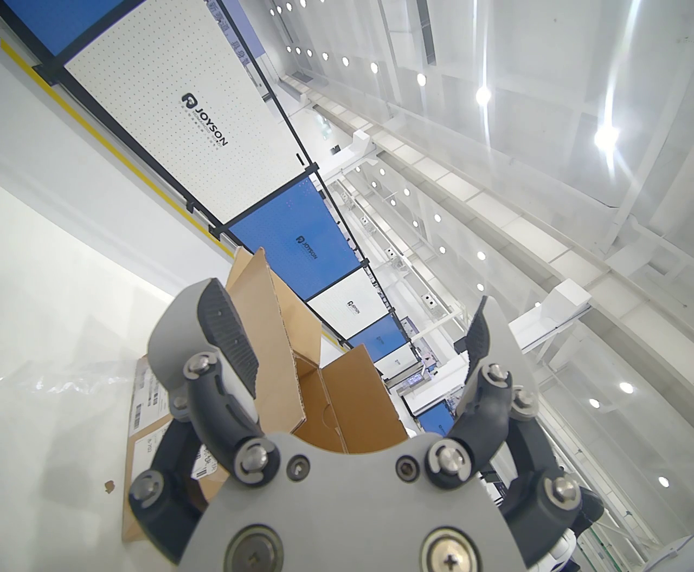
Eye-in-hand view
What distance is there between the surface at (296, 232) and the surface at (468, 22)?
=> about 4.27 m
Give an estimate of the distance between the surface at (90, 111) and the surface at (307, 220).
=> about 1.79 m
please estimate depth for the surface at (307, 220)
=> about 2.74 m
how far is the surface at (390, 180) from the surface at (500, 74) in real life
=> about 3.98 m
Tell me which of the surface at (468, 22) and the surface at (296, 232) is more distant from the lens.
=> the surface at (468, 22)
